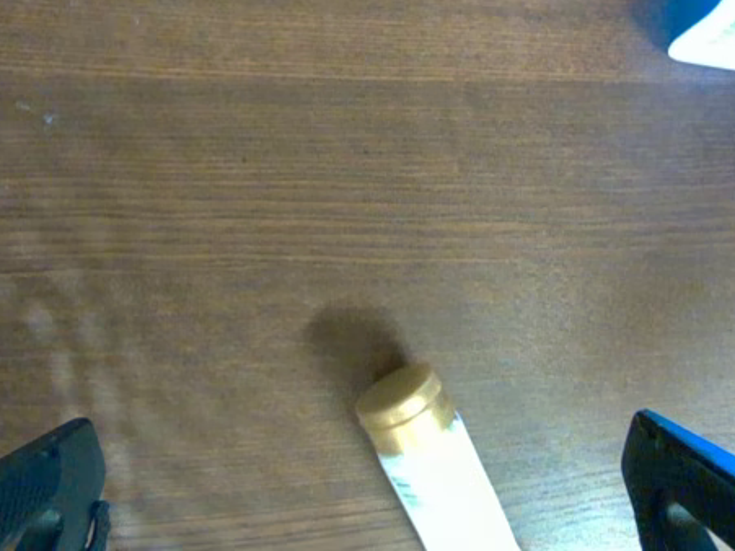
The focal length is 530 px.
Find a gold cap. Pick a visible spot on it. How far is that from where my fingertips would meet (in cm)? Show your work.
Where the fingertips would meet: at (362, 446), depth ≈ 9.5 cm
Gold cap: at (406, 411), depth ≈ 26.1 cm
Forward = object depth - fingertip depth = 26.1 - 9.5 = 16.6 cm
Right of the fingertips ≈ 2.0 cm
Down from the fingertips ≈ 4.1 cm
Total distance = sqrt(forward^2 + right^2 + down^2) = sqrt(16.6^2 + 2.0^2 + 4.1^2) = 17.2 cm
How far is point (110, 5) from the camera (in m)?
0.281
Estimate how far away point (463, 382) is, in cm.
31.5
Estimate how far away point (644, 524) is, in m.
0.089
